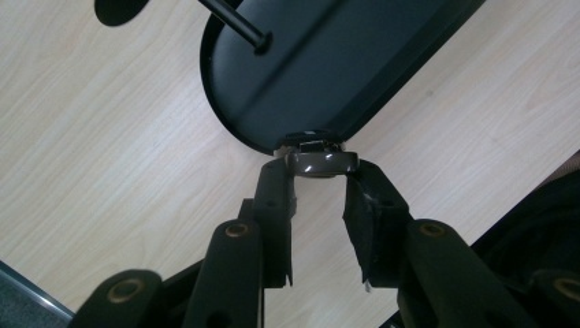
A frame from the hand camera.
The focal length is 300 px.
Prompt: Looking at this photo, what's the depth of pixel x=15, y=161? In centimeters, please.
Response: 27.0

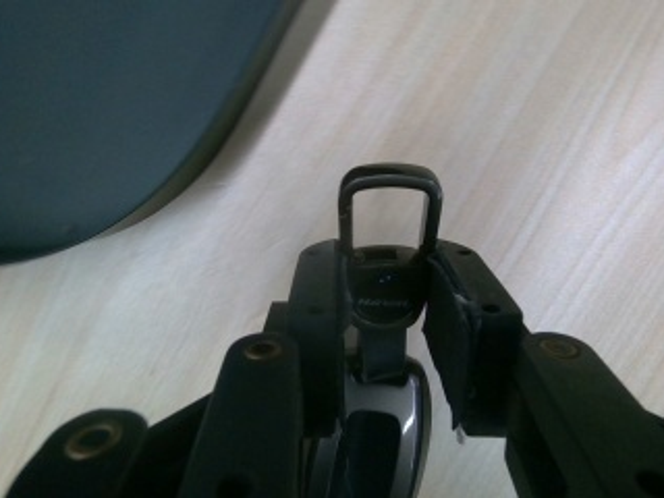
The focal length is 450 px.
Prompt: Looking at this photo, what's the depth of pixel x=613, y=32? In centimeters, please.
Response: 14.1

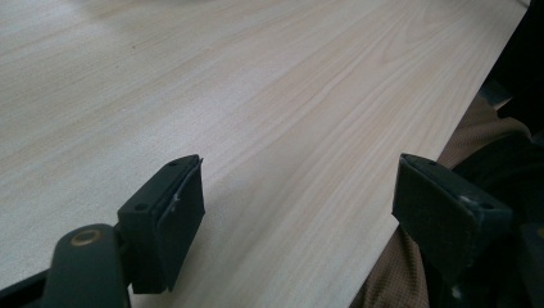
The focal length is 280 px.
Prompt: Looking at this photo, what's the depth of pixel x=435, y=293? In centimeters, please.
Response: 20.2

